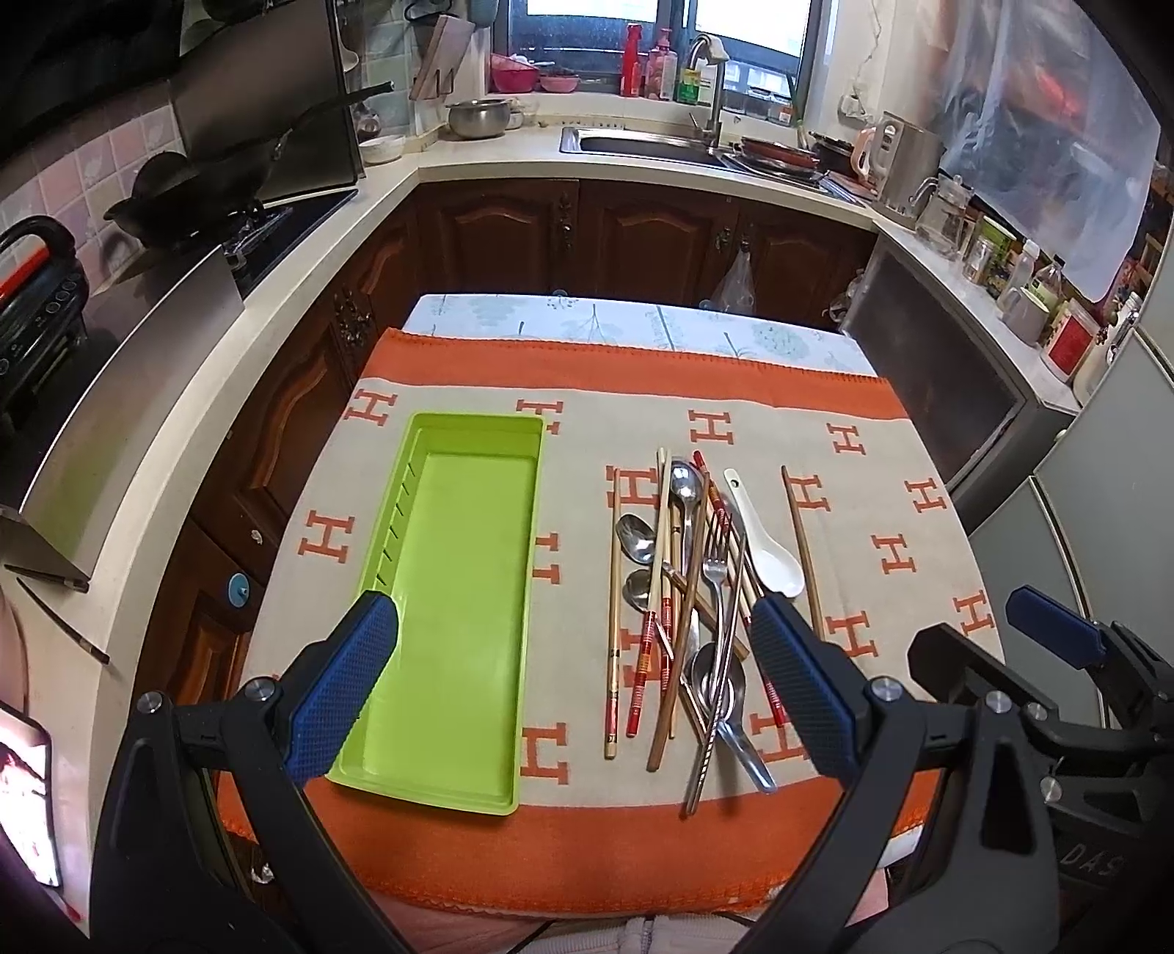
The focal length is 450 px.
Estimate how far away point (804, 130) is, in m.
1.071
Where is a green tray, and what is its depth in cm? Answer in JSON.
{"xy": [438, 730], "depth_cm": 25.2}
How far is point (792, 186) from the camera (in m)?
0.847
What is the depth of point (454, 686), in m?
0.274
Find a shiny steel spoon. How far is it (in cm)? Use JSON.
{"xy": [637, 538], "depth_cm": 35.3}
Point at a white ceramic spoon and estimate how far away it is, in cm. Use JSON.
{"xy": [780, 574], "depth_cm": 33.3}
